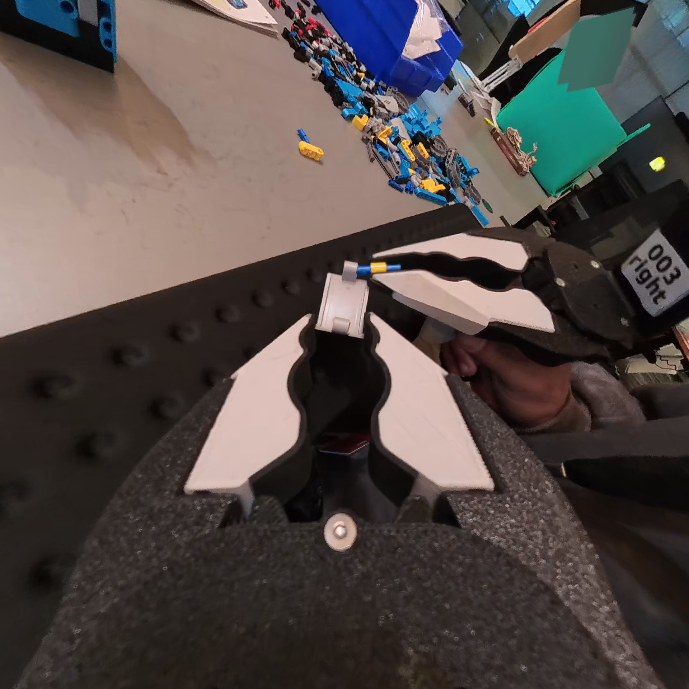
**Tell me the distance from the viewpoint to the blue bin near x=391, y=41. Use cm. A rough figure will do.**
~43 centimeters

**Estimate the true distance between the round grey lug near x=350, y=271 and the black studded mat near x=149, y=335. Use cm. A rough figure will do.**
~10 centimeters

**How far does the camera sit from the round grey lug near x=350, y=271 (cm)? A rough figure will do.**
~15 centimeters

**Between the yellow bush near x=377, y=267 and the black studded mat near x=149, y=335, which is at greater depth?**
The yellow bush

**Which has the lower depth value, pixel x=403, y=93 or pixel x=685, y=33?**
Pixel x=403, y=93

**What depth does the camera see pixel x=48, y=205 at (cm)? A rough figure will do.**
~13 centimeters

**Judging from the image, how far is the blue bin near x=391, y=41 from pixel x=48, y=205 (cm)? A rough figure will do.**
~53 centimeters

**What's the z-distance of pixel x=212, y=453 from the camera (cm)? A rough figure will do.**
~7 centimeters

